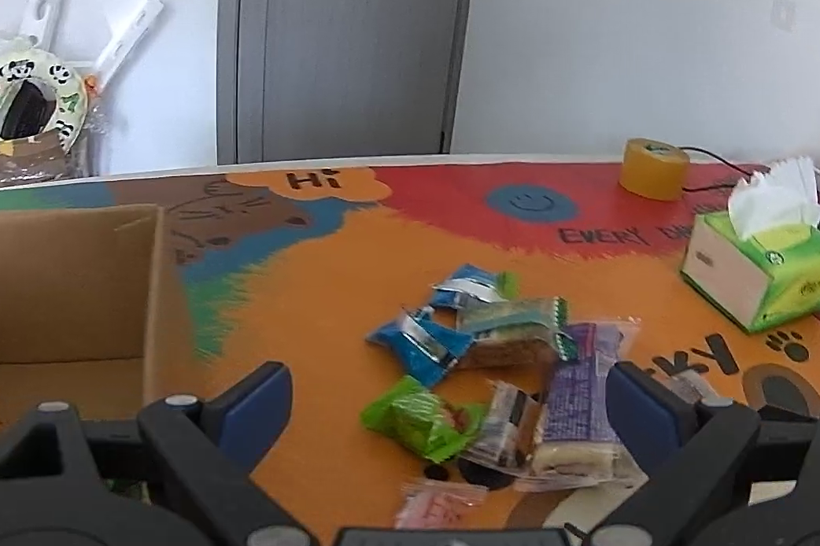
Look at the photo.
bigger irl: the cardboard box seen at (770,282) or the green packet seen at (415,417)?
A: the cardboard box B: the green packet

A: the cardboard box

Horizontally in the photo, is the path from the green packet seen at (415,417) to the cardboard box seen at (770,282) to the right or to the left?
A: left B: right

B: right

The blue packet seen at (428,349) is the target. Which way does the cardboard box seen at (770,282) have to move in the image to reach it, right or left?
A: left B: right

A: left

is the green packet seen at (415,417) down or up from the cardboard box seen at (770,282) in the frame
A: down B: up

A: down

